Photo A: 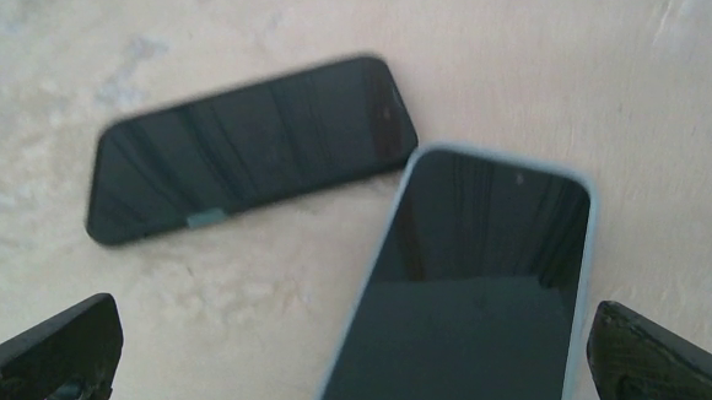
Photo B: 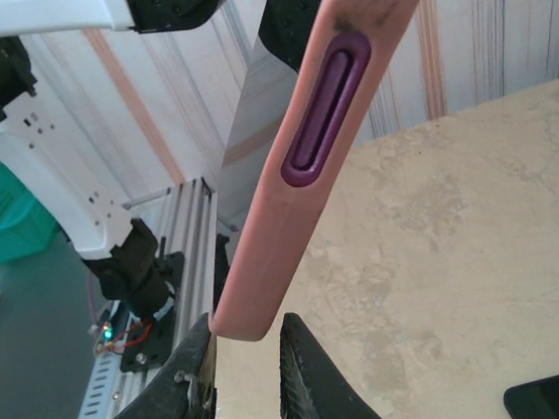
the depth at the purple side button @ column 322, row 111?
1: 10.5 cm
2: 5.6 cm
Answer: 2
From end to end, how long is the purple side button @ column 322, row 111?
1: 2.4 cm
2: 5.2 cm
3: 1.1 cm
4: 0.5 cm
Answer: 1
